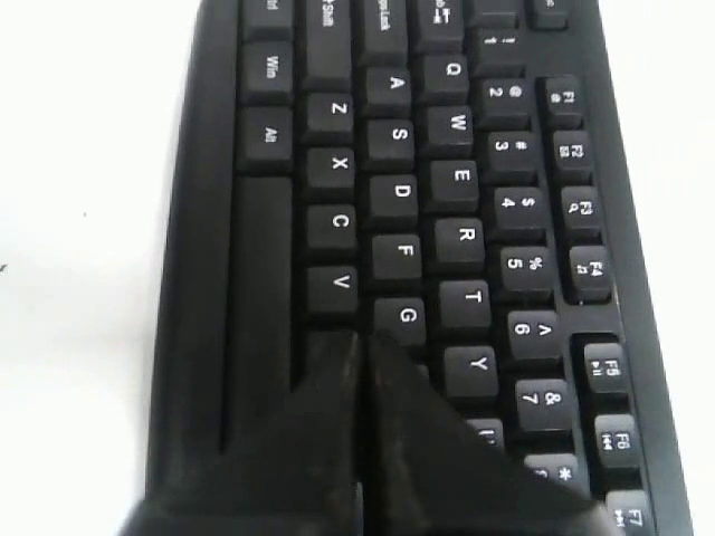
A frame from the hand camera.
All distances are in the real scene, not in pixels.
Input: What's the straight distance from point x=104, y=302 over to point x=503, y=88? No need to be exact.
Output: about 14 cm
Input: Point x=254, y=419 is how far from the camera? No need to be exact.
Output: about 15 cm
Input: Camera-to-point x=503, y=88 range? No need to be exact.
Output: about 18 cm
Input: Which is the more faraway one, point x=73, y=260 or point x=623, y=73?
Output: point x=623, y=73
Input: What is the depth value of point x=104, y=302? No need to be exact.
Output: about 17 cm
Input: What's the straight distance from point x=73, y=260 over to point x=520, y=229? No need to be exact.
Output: about 14 cm
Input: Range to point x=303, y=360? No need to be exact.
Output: about 15 cm
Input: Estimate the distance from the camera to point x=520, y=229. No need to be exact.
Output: about 17 cm
